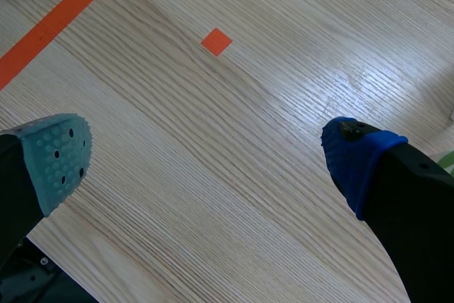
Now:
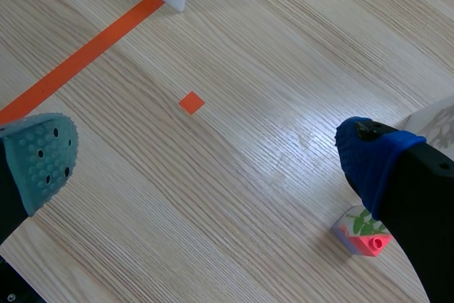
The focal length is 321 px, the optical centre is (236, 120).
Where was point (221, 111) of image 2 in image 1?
[252, 50]
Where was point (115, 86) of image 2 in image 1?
[124, 27]
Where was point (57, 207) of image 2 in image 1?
hidden
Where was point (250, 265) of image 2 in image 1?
[297, 230]
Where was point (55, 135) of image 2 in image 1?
on the gripper
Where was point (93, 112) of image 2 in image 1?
[101, 59]
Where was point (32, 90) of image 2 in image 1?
[28, 37]
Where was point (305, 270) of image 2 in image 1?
[361, 233]
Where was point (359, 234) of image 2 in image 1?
hidden
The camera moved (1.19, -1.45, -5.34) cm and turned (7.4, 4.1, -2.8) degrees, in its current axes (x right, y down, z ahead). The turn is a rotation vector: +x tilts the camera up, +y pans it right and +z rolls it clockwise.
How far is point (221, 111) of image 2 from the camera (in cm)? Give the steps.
In image 1: (252, 50)
Lens distortion: small
With the camera's turn undone = (252, 50) rotated by (-7.4, -4.1, 2.8) degrees = (231, 93)
Disparity in y = 93 - 111 = -18 px
Pixels from centre = 93 - 120 = -27 px
Depth = (focal length * move down - pixels from centre * move ahead) / disparity = (321 * (-1.45) - (-27) * (-5.34)) / (-18) = (-465.45 - 144.18) / (-18) = -609.63 / (-18) = 33.9 cm
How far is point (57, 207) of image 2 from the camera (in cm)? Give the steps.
In image 1: hidden, so can't triangulate
Depth by eye: about 28.1 cm
